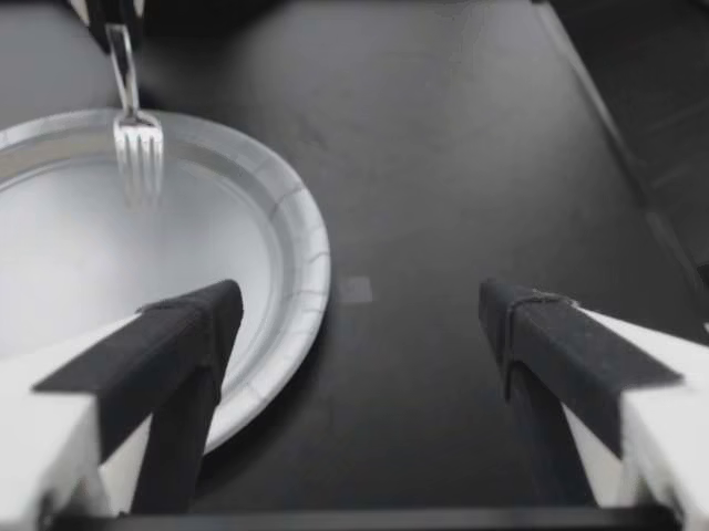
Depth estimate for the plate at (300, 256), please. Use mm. 394mm.
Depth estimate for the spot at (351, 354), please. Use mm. 374mm.
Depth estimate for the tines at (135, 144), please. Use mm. 422mm.
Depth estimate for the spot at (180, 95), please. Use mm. 479mm.
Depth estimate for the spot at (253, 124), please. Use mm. 469mm.
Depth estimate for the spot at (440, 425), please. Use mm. 354mm.
